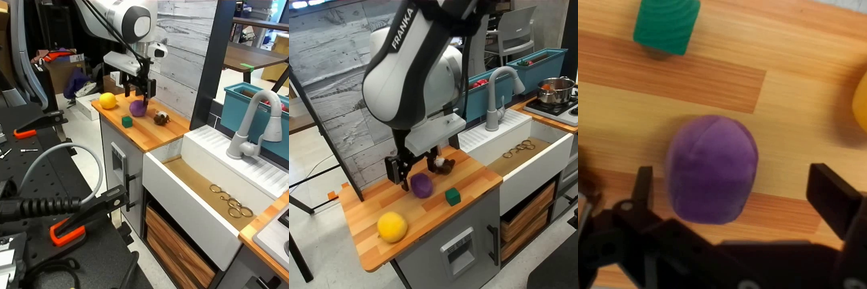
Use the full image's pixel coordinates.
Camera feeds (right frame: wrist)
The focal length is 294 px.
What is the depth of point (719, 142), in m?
0.170
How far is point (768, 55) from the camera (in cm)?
20.0
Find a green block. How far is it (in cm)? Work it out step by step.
Pixel: (666, 25)
Edge pixels: (637, 14), (692, 29)
Apparent size = sqrt((692 - 637)**2 + (29 - 14)**2) = 57 px
Physical size ~ 3.0 cm
Depth = focal length * physical size / apparent size = 294 * 3.0 / 57 = 15.5 cm
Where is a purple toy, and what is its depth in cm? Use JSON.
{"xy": [711, 170], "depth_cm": 17.3}
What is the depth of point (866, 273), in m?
0.073
